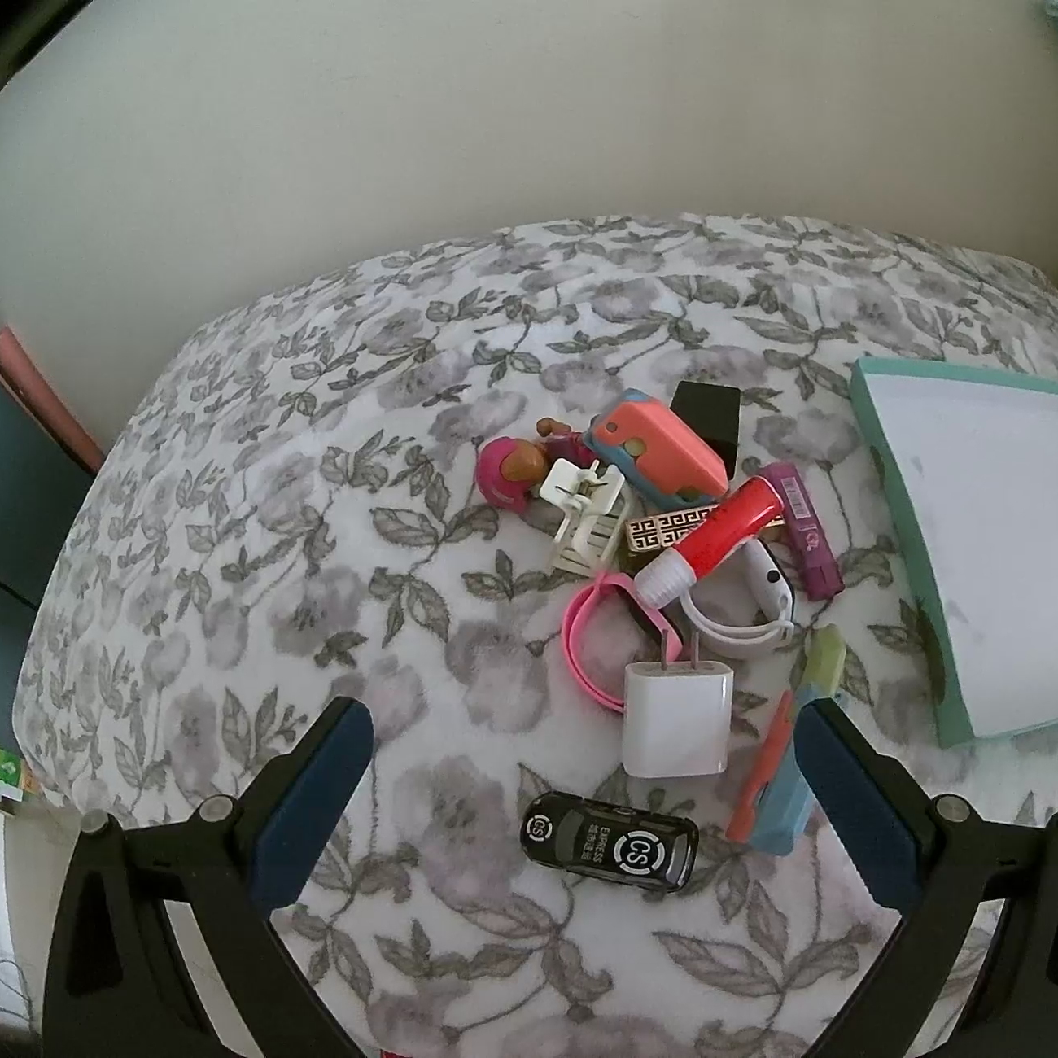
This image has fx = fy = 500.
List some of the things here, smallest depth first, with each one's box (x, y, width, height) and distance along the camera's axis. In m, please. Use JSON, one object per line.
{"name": "black toy car", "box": [520, 791, 178, 101], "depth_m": 0.175}
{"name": "white power adapter", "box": [622, 658, 111, 120], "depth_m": 0.179}
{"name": "white wristband", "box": [680, 539, 114, 120], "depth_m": 0.203}
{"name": "red tube", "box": [634, 476, 149, 133], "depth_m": 0.207}
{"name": "purple tube", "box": [759, 461, 86, 140], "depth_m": 0.224}
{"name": "pink wristband", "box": [561, 572, 121, 140], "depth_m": 0.234}
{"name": "orange and blue toy", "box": [583, 388, 145, 123], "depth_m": 0.237}
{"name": "black box", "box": [671, 380, 70, 100], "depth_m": 0.260}

